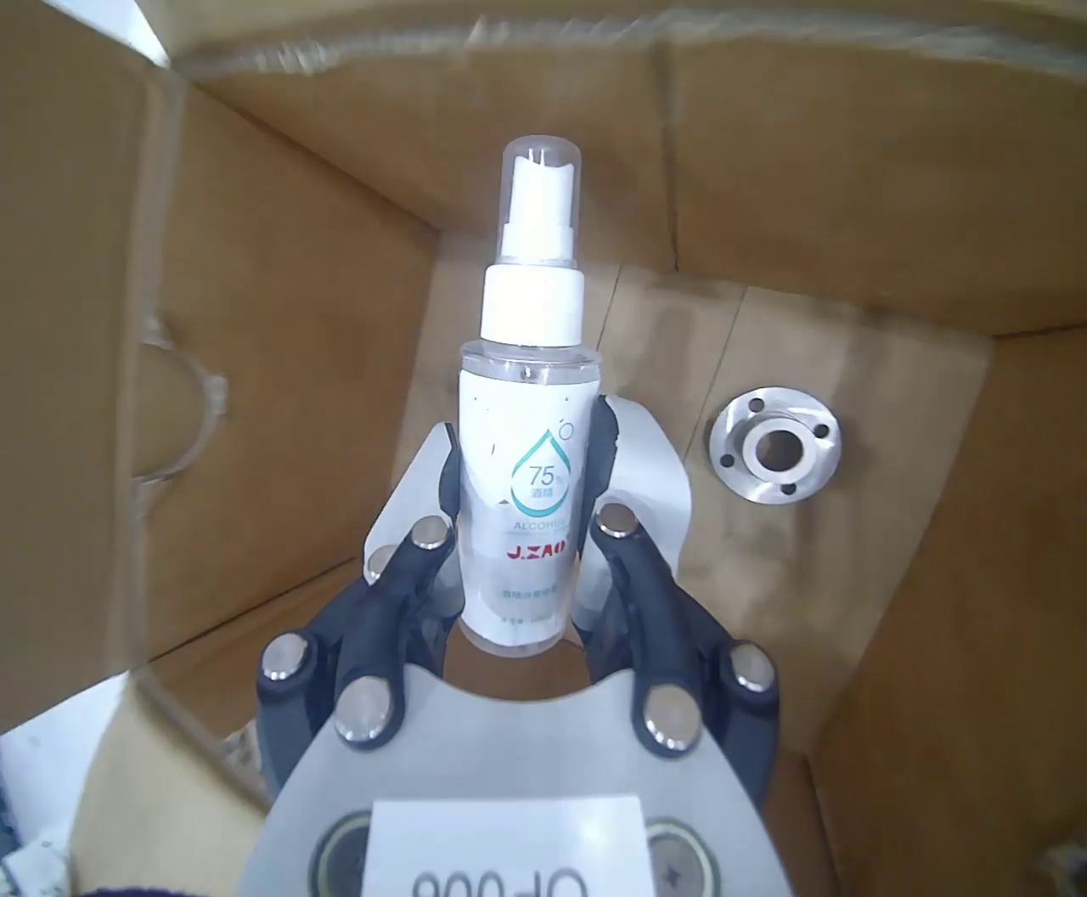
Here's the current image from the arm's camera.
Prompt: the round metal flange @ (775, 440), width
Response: 5.8 centimetres

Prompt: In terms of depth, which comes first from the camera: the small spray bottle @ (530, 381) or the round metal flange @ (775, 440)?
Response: the small spray bottle

